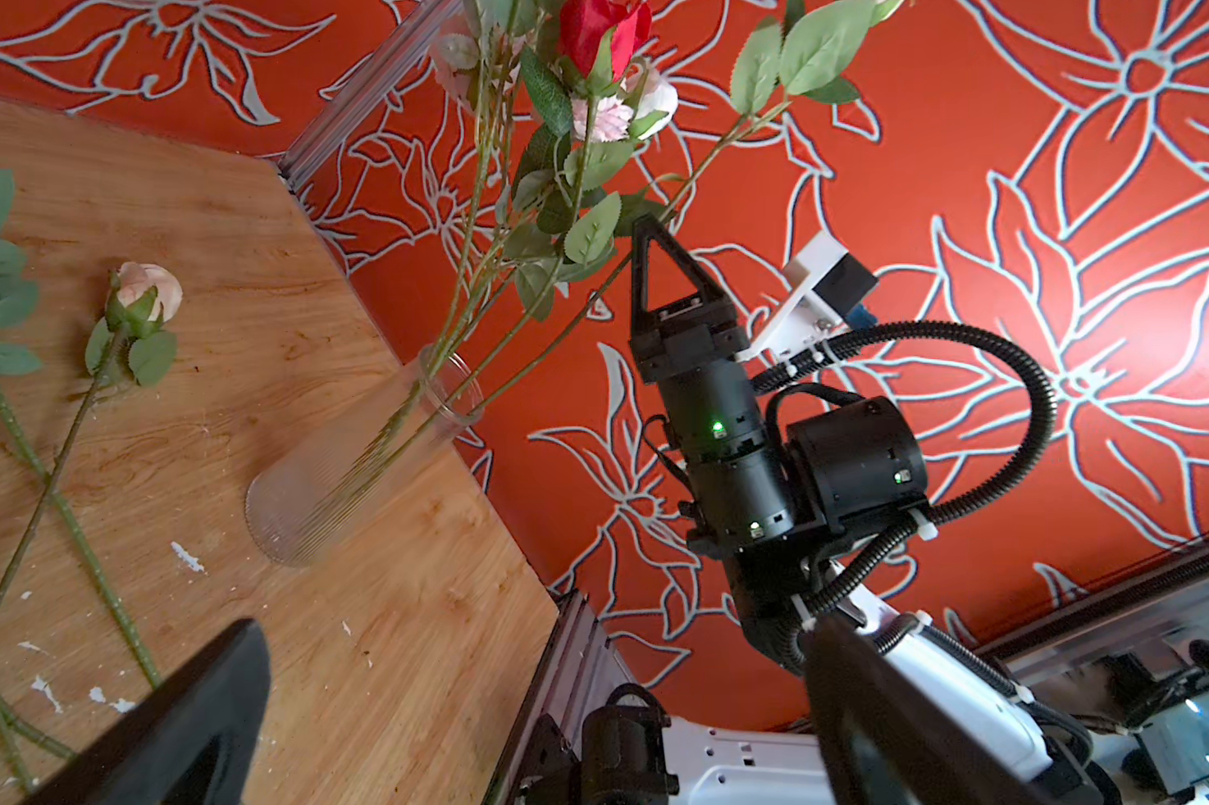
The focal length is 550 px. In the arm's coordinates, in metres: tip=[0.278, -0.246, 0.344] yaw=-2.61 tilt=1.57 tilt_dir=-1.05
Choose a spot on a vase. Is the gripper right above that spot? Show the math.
Vase: pixel (320, 493)
Where the gripper would land: below the picture
Gap right in the picture ≈ 0.052 m
Gap up in the picture ≈ 0.269 m
Picture right, in the arm's axes = (cos(yaw), sin(yaw)) = (cos(-2.61), sin(-2.61)) = (-0.862, -0.507)
Picture up, in the arm's axes = (-sin(yaw), cos(yaw)) = (0.507, -0.862)
Move = gap right × picture right + gap up × picture up = 0.052 × (-0.862, -0.507) + 0.269 × (0.507, -0.862) = (0.092, -0.258) m
Target = tip + move = (0.278, -0.246) + (0.092, -0.258) = (0.370, -0.504) m
Distance to move = √(0.092² + (-0.258)²) = 0.274 m
Lined up (within 0.02 m)? 0.274 ≥ 0.02, so no
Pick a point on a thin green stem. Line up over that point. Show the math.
Thin green stem: pixel (3, 588)
Where the gripper would land: below the picture
Gap right in the picture ≈ -0.066 m
Gap up in the picture ≈ 0.149 m
Picture right, in the arm's axes = (cos(yaw), sin(yaw)) = (cos(-2.61), sin(-2.61)) = (-0.862, -0.507)
Picture up, in the arm's axes = (-sin(yaw), cos(yaw)) = (0.507, -0.862)
Move = gap right × picture right + gap up × picture up = -0.066 × (-0.862, -0.507) + 0.149 × (0.507, -0.862) = (0.132, -0.095) m
Target = tip + move = (0.278, -0.246) + (0.132, -0.095) = (0.410, -0.341) m
Distance to move = √(0.132² + (-0.095)²) = 0.163 m
Lined up to begin with (within 0.02 m)? 0.163 ≥ 0.02, so no
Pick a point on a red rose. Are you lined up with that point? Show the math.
Red rose: pixel (588, 14)
Where the gripper would land: below the picture
Gap right in the picture ≈ -0.045 m
Gap up in the picture ≈ 0.321 m
Picture right, in the arm's axes = (cos(yaw), sin(yaw)) = (cos(-2.61), sin(-2.61)) = (-0.862, -0.507)
Picture up, in the arm's axes = (-sin(yaw), cos(yaw)) = (0.507, -0.862)
Move = gap right × picture right + gap up × picture up = -0.045 × (-0.862, -0.507) + 0.321 × (0.507, -0.862) = (0.202, -0.254) m
Target = tip + move = (0.278, -0.246) + (0.202, -0.254) = (0.480, -0.500) m
Distance to move = √(0.202² + (-0.254)²) = 0.325 m
Lined up (within 0.02 m)? 0.325 ≥ 0.02, so no
